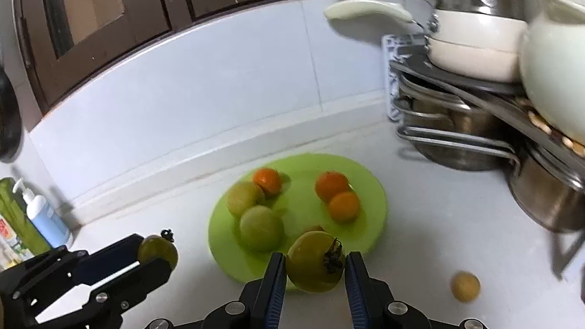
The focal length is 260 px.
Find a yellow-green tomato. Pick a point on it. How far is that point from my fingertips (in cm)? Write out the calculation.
Where the fingertips would meet: pixel (318, 259), depth ≈ 12.9 cm
Yellow-green tomato: pixel (313, 261), depth ≈ 11.3 cm
Forward = object depth - fingertip depth = 11.3 - 12.9 = -1.6 cm
Right of the fingertips ≈ -0.2 cm
Down from the fingertips ≈ -0.4 cm
Straight-line distance = √(forward² + right² + down²) = √((-1.6)² + (-0.2)² + (-0.4)²) = 1.7 cm
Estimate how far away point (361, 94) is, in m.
0.450
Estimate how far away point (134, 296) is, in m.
0.101
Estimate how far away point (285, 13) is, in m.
0.331
